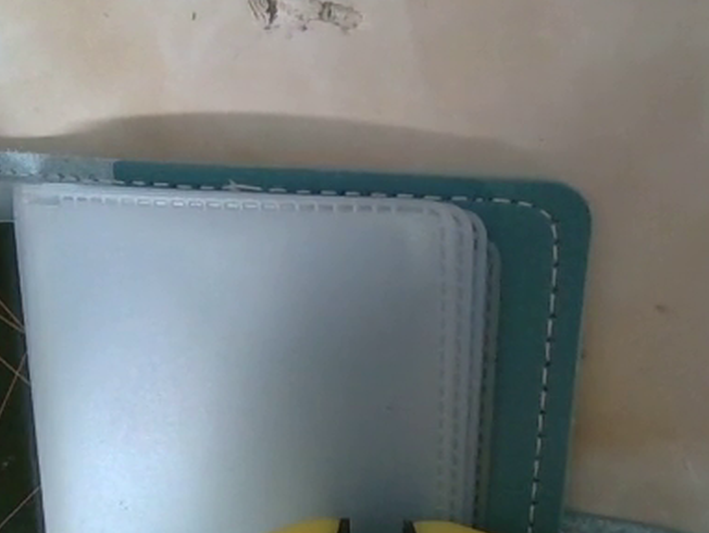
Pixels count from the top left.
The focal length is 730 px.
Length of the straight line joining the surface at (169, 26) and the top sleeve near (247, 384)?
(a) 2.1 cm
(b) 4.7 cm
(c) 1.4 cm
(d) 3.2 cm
b

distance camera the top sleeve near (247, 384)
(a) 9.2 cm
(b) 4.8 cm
a

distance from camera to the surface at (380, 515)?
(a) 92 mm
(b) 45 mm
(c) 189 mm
a

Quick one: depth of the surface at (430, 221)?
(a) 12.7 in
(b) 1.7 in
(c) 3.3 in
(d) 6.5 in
c

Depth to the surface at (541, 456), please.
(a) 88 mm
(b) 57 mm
a

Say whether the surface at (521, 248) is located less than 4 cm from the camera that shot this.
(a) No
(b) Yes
a

